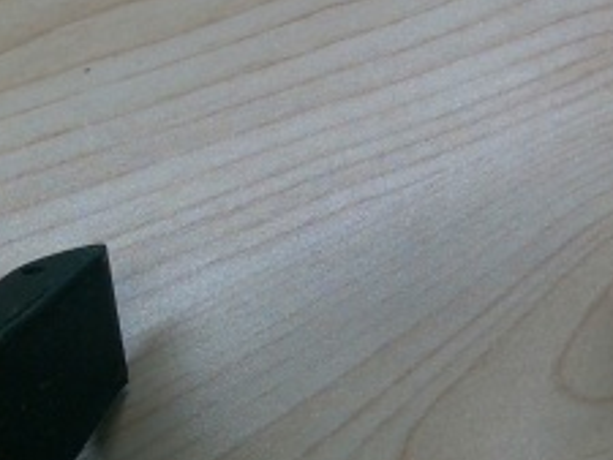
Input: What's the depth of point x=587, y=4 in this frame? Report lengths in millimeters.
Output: 129 mm
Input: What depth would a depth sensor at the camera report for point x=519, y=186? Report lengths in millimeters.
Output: 110 mm
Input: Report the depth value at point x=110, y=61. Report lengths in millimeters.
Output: 130 mm
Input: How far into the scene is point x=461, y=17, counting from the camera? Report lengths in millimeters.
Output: 130 mm
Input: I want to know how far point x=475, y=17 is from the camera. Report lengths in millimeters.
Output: 129 mm
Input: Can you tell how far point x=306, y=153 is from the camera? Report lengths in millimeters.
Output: 117 mm
